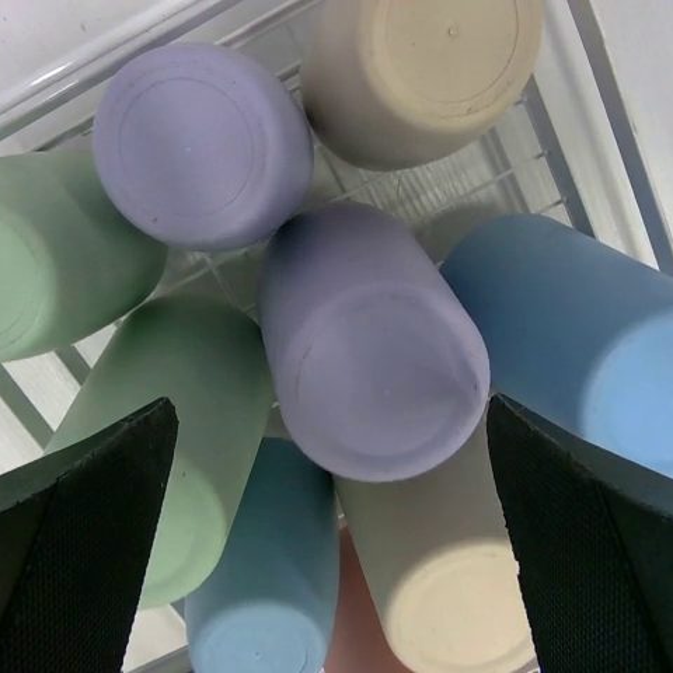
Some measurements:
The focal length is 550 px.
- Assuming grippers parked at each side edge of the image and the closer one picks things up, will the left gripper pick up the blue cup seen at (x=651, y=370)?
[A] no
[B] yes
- [A]
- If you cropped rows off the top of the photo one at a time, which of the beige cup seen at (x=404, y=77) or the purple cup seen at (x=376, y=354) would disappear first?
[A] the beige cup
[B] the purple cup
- [A]
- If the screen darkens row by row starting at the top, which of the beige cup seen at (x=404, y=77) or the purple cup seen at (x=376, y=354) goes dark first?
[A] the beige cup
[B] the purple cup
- [A]
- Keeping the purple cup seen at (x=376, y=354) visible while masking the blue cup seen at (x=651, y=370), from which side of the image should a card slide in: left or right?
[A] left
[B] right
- [B]
